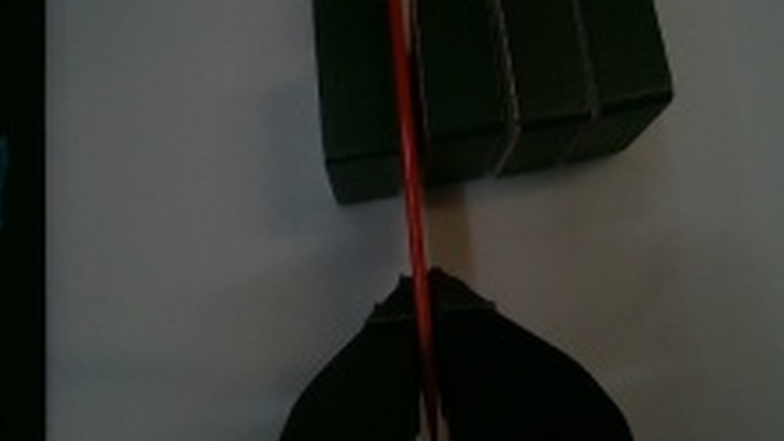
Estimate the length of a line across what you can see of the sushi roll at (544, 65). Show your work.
Real span ~ 2.0 cm
Edge pixels: (506, 66), (583, 65)
Span in the image = sqrt((583 - 506)**2 + (66 - 65)**2) = 77 px
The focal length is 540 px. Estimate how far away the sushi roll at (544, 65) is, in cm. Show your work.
Distance = focal length * real span / span in the image = 540 * 2.0 / 77 = 14.0 cm
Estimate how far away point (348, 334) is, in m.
0.164
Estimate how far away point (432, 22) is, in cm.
14.2
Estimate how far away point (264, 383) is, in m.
0.161
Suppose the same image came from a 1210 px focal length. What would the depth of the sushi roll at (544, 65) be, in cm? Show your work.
Distance = focal length * real span / span in the image = 1210 * 2.0 / 77 = 31.4 cm
